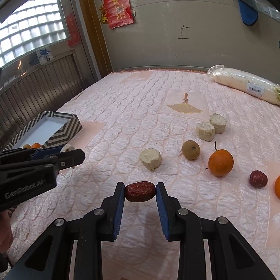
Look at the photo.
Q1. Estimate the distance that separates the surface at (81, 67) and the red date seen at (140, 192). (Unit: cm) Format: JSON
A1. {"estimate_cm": 77}

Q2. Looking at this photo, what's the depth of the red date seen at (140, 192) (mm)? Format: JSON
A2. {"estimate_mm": 112}

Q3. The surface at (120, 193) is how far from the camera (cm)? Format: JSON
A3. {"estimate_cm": 11}

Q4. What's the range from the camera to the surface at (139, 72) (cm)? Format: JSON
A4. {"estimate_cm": 54}

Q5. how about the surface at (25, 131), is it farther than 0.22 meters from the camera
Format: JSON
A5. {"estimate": true}

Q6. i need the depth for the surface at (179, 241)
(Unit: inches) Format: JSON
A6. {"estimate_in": 4}

